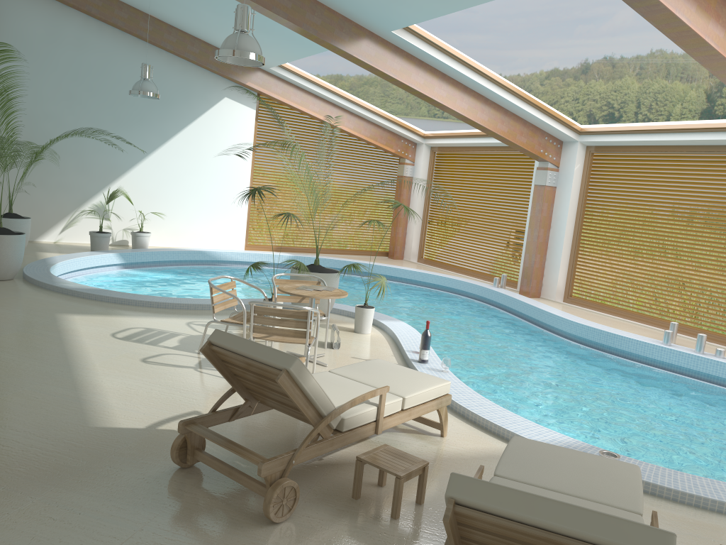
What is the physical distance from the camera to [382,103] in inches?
841

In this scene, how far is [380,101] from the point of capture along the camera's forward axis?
21.4 meters

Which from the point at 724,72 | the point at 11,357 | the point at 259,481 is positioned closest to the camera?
the point at 259,481

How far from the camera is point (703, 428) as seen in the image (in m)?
6.38

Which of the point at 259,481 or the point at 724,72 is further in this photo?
the point at 724,72

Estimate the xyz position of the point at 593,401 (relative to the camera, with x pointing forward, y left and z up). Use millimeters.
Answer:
(6892, -2522, -1411)

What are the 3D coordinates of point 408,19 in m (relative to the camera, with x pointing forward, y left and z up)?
(8.81, -0.64, 3.54)

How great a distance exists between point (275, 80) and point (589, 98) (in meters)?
9.95

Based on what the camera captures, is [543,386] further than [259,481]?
Yes

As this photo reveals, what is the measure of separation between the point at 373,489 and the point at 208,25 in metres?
10.8

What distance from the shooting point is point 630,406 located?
22.5 ft

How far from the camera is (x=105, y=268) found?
11.7 meters

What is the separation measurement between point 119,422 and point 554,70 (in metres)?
18.4

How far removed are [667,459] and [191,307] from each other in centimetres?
563

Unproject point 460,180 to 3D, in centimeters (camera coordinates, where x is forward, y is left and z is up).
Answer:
(1551, -240, 227)

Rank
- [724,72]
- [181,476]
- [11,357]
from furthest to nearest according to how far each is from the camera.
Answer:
[724,72], [11,357], [181,476]

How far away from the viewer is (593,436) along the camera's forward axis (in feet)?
19.0

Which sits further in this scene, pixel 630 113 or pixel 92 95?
pixel 630 113

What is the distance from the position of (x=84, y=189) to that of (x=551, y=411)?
1055 cm

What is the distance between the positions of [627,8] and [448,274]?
10063 mm

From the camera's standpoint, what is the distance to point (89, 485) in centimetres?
348

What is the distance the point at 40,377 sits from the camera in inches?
199

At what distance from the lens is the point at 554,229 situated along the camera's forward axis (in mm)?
12191
